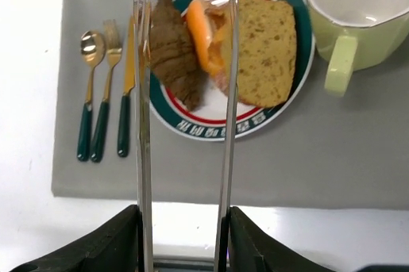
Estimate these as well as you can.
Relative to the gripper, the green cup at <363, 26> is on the right.
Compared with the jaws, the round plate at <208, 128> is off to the right.
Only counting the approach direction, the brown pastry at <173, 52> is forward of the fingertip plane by 22.5 centimeters.
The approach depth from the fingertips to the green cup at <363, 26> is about 13.1 centimeters.
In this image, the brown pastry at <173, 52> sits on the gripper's left.
